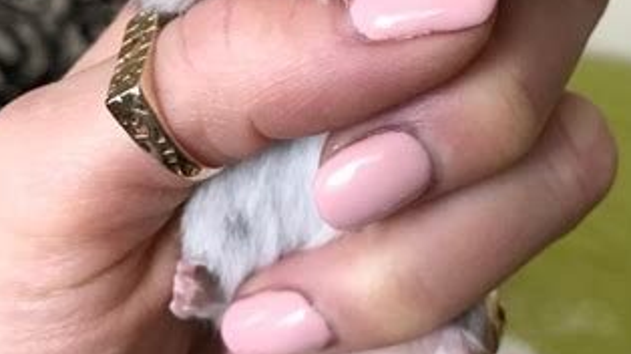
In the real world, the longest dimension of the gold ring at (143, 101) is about 1.9 centimetres.
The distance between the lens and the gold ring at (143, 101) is 23.2 centimetres.
